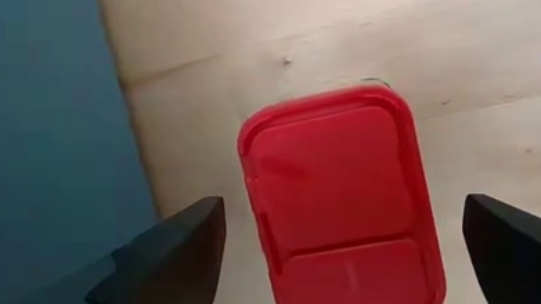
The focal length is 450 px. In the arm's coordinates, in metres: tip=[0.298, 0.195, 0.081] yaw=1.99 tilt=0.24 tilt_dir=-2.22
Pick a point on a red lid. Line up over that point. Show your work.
Red lid: pixel (328, 149)
Where the gripper would land: (340, 201)
Gap right in the image ≈ -0.003 m
Gap up in the image ≈ 0.015 m
Image right, in the arm's axes = (cos(yaw), sin(yaw)) = (cos(1.99), sin(1.99)) = (-0.407, 0.913)
Image up, in the arm's axes = (-sin(yaw), cos(yaw)) = (-0.913, -0.407)
Move = gap right × image right + gap up × image up = -0.003 × (-0.407, 0.913) + 0.015 × (-0.913, -0.407) = (-0.012, -0.009) m
Goal = tip + move = (0.298, 0.195) + (-0.012, -0.009) = (0.286, 0.186) m
Length of the move = √((-0.012)² + (-0.009)²) = 0.015 m
Lined up before moving (within 0.02 m)? 0.015 < 0.02, so yes
